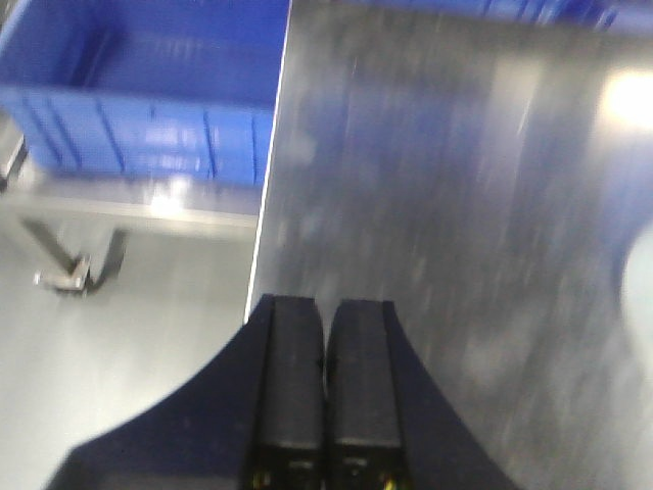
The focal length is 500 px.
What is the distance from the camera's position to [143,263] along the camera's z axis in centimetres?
118.3

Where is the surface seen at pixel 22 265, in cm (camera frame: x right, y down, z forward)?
(-69.1, 4.7, 115.2)

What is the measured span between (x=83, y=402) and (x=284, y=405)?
1085 millimetres

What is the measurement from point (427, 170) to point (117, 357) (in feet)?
3.076

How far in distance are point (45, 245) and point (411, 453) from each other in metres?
0.972

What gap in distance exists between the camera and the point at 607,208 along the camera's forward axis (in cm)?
33.4

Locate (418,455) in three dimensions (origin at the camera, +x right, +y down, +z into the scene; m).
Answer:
(0.013, 0.029, 0.073)

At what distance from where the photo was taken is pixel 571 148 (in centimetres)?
35.7

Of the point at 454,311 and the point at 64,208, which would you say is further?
the point at 64,208

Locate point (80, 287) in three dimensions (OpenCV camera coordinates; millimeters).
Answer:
(-508, 87, 1047)

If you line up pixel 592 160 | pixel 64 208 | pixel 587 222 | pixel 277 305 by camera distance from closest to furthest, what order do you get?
pixel 277 305 < pixel 587 222 < pixel 592 160 < pixel 64 208

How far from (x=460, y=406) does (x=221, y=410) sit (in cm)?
21.2

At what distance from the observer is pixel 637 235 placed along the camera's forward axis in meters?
0.326

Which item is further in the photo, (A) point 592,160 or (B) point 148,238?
(B) point 148,238

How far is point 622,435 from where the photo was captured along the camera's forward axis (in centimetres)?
26.4

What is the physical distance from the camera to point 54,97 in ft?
2.059

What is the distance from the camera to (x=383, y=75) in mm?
375

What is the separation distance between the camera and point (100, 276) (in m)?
1.158

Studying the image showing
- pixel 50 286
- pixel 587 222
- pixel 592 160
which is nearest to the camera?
pixel 587 222

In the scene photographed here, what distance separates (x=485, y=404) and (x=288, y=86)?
0.243m

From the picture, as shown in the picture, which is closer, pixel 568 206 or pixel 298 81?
pixel 568 206

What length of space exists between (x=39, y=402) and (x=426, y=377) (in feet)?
3.686

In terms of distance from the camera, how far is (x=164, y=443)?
67 millimetres
